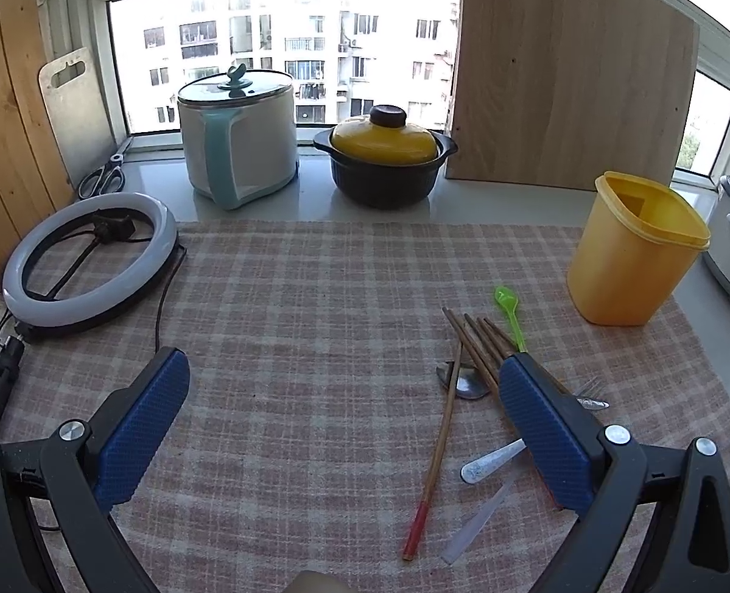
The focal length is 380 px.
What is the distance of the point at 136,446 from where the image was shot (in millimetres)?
72

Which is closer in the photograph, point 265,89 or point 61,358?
point 61,358

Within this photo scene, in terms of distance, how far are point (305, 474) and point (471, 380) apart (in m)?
0.160

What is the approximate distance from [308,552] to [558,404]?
218 millimetres

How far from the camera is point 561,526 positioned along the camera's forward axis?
22.7 centimetres

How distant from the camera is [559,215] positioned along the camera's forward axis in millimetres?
528

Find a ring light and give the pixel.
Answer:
[89,263]

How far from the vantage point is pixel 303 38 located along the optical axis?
20.12 inches

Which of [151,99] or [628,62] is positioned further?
[151,99]

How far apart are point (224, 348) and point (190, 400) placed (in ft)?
0.199

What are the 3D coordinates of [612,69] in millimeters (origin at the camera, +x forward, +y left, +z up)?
(451, -437, 365)

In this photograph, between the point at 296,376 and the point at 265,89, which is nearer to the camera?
the point at 296,376

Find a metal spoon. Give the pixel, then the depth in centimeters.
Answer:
[463, 380], 31.9 centimeters

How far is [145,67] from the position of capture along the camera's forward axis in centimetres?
49.7

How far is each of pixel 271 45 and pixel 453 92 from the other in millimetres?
313

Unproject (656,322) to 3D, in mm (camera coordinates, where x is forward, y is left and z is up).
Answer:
(376, -373, -47)

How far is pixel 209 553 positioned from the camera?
0.664 feet

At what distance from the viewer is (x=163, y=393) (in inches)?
3.47

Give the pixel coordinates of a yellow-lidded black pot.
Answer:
(384, 154)

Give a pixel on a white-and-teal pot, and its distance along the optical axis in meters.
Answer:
[237, 136], 0.399 meters

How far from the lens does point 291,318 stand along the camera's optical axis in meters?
0.358
